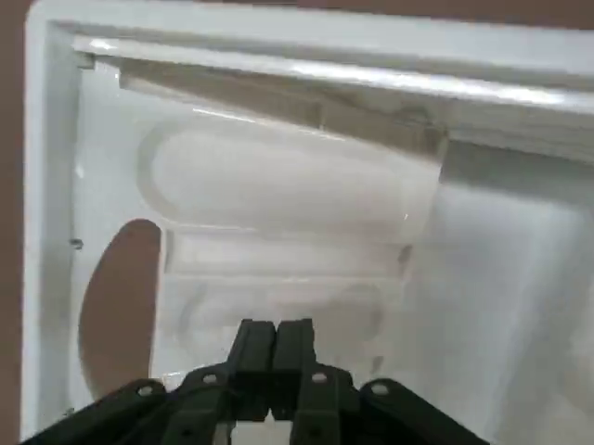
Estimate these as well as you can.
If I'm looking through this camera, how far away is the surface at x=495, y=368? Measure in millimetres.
290 millimetres

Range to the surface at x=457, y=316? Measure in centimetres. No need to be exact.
29 centimetres

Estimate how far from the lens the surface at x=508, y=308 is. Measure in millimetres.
280 millimetres

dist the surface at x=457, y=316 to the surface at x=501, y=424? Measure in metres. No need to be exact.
0.10 metres

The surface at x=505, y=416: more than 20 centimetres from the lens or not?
Yes

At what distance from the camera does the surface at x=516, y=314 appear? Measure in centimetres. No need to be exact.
28 centimetres

